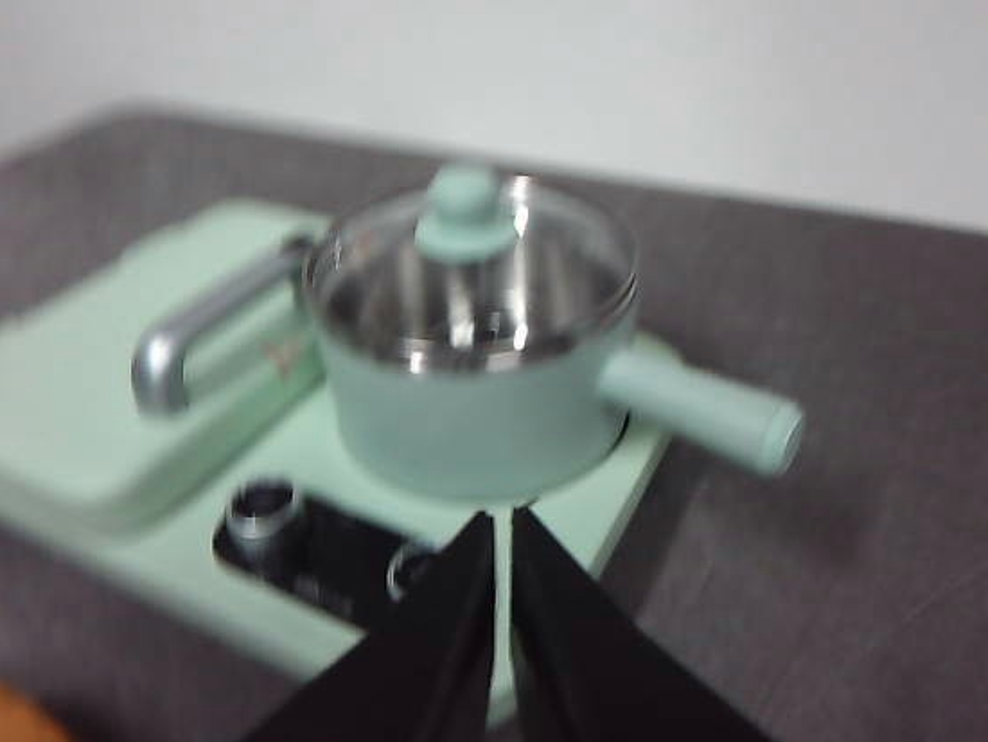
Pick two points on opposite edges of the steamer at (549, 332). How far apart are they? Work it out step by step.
Physical size: about 15.3 cm
Edges: (530, 178), (569, 481)
Size in pixels = sqrt((569 - 530)^2 + (481 - 178)^2) = 305 px
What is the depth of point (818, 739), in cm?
33.6
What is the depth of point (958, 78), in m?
0.617
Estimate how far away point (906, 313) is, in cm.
57.7
